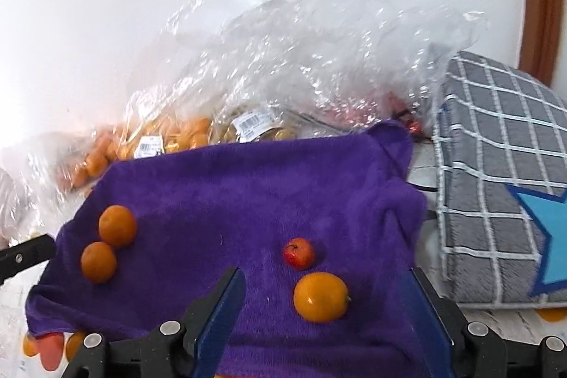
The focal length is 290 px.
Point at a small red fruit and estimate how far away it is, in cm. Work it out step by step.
Location: (299, 255)
Opposite edges: (298, 238), (298, 269)
Apparent size = 269 - 238 = 31 px
Physical size: about 2.3 cm
Distance = focal length * physical size / apparent size = 290 * 2.3 / 31 = 21.5 cm
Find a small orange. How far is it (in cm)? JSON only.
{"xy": [319, 295], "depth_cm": 16.4}
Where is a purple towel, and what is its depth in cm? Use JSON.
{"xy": [211, 210], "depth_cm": 26.5}
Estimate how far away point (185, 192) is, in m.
0.288
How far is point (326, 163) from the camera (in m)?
0.278
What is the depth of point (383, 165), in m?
0.243
